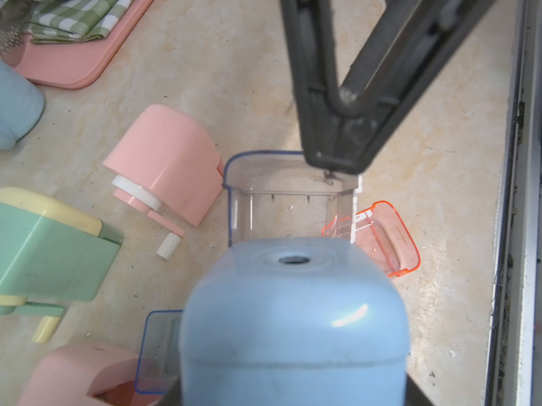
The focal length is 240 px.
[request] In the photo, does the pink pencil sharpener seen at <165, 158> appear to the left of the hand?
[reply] yes
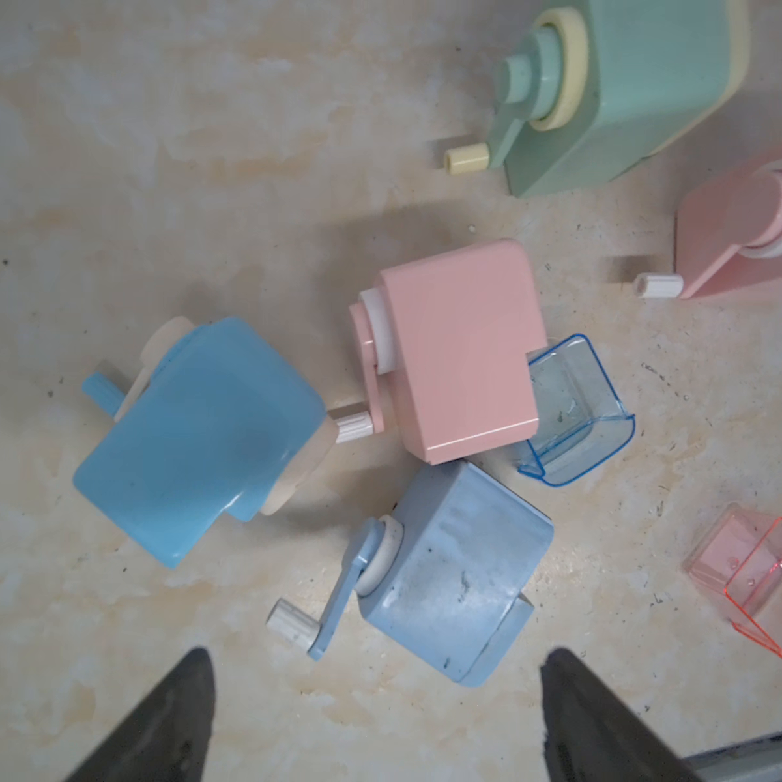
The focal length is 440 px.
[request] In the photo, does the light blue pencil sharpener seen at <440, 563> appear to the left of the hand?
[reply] no
